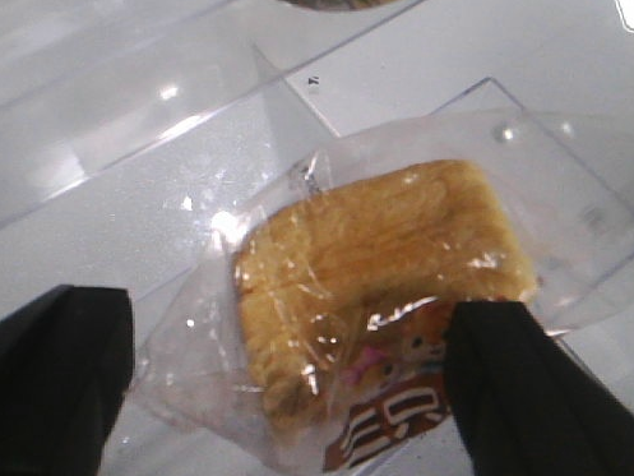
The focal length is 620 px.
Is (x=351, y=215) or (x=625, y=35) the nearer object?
(x=351, y=215)

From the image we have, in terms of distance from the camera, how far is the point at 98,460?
95mm

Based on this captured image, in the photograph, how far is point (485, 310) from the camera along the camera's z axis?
0.110 m

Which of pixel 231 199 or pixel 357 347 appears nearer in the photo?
pixel 357 347

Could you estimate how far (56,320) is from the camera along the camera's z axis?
0.099 meters

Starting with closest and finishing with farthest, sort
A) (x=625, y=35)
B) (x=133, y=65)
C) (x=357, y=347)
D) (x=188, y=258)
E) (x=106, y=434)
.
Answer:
1. (x=106, y=434)
2. (x=357, y=347)
3. (x=188, y=258)
4. (x=133, y=65)
5. (x=625, y=35)

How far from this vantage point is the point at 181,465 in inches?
11.21

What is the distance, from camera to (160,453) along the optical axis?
0.938ft

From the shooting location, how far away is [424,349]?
0.135 metres

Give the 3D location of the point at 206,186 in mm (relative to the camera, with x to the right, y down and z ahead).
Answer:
(-61, -28, 343)

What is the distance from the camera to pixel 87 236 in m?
0.325

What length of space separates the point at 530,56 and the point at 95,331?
37.4 centimetres

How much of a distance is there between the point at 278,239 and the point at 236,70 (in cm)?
26.0

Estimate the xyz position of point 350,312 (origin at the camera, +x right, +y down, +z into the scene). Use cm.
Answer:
(0.7, 1.6, 13.5)

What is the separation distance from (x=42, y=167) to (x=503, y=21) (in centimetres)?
30.5

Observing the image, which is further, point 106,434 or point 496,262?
point 496,262

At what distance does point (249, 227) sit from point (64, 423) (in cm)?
7.5

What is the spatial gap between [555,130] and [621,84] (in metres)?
0.061

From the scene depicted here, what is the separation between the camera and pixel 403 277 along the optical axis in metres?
0.136

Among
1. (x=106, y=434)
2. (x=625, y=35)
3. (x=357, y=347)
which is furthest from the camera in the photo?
(x=625, y=35)

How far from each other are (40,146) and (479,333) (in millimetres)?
311

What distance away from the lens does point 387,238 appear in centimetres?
14.2

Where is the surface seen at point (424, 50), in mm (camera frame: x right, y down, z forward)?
(69, -121, 399)
